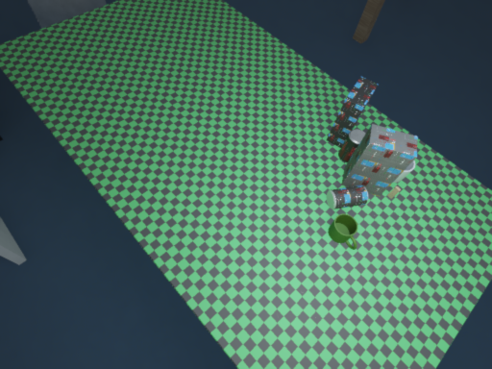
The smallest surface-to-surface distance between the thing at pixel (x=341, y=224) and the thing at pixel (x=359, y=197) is 3.7 cm.
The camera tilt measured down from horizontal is 59°.
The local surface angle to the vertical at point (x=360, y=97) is 89°.
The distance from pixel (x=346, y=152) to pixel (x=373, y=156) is 18.0 cm.
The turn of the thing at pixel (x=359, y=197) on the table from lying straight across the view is 11°.
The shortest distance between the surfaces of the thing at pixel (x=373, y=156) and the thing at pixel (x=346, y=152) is 2.1 cm.
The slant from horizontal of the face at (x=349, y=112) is 90°.
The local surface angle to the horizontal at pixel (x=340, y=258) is 0°.
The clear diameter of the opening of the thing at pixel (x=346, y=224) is 6.7 cm.
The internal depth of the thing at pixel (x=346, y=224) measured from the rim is 6.2 cm.
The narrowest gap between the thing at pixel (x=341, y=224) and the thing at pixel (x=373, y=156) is 14.8 cm.
